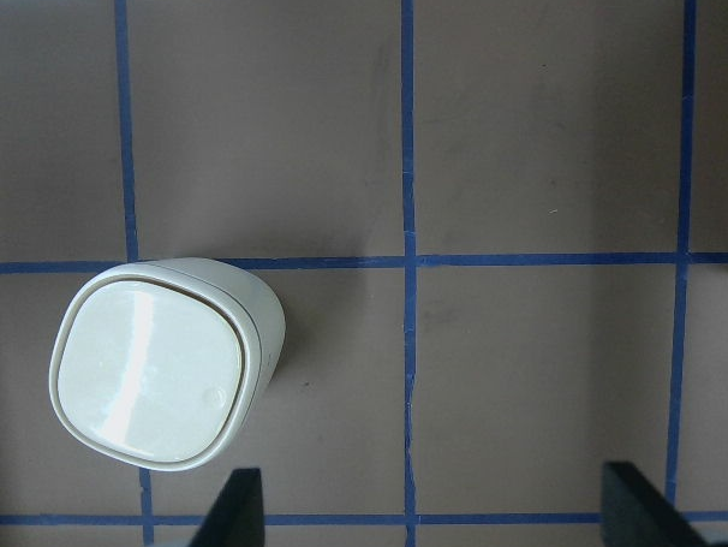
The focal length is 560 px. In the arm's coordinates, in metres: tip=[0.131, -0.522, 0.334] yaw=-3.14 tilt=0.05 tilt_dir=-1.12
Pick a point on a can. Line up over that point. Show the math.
Can: at (156, 376)
Where the gripper would land: (410, 323)
Gap right in the image ≈ -0.166 m
Gap up in the image ≈ -0.015 m
Image right, in the arm's axes = (cos(yaw), sin(yaw)) = (cos(-3.14), sin(-3.14)) = (-1.000, -0.002)
Image up, in the arm's axes = (-sin(yaw), cos(yaw)) = (0.002, -1.000)
Move = gap right × image right + gap up × image up = -0.166 × (-1.000, -0.002) + (-0.015) × (0.002, -1.000) = (0.166, 0.015) m
Target = tip + move = (0.131, -0.522) + (0.166, 0.015) = (0.297, -0.507) m
Distance to move = √(0.166² + 0.015²) = 0.167 m
Lined up already (within 0.02 m)? 0.167 ≥ 0.02, so no
